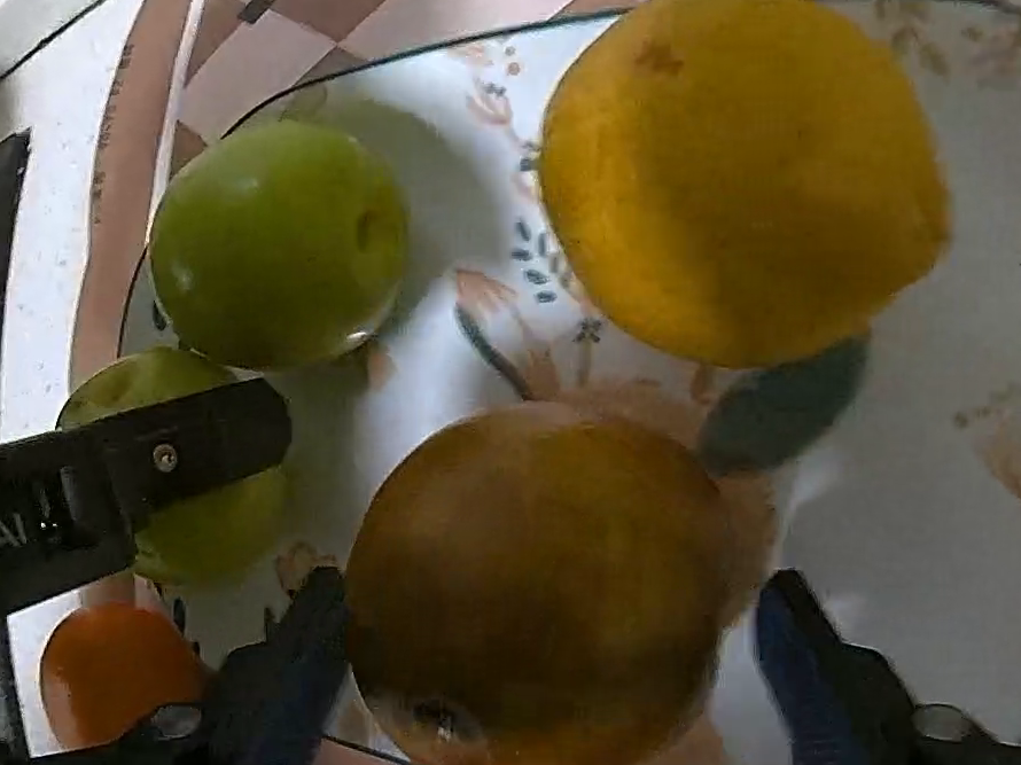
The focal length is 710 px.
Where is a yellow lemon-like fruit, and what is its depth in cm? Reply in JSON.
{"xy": [739, 173], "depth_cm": 8.2}
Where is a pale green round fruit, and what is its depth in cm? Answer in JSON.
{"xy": [280, 229], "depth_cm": 12.7}
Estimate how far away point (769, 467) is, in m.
0.13
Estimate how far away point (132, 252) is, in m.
0.22
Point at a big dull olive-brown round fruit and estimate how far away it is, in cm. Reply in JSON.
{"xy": [542, 561], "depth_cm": 8.7}
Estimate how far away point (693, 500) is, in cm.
10.1
